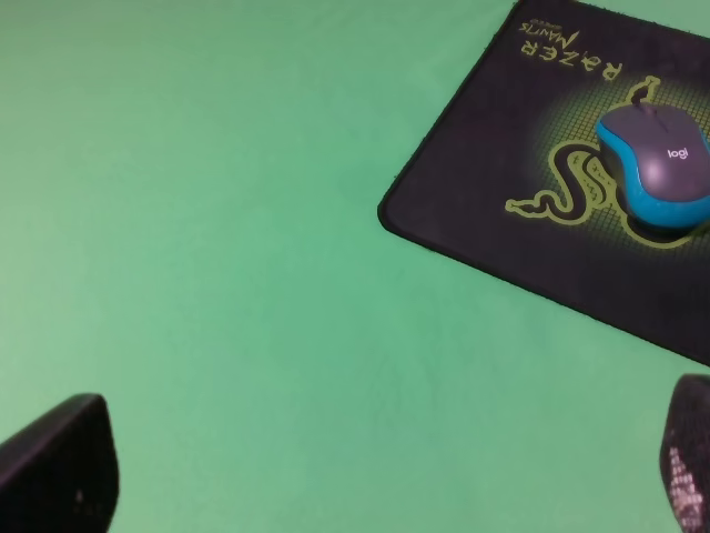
Ranking the spot at pixel (343, 389) and the spot at pixel (503, 195) by depth, the farther comes out as the spot at pixel (503, 195).
The camera sees the spot at pixel (367, 77) at a depth of 0.501 m.
In this image, the depth of the spot at pixel (338, 270) is roughly 0.415 m.
The depth of the spot at pixel (656, 281) is 0.391 m.
The spot at pixel (579, 185) appears at a camera distance of 0.430 m.
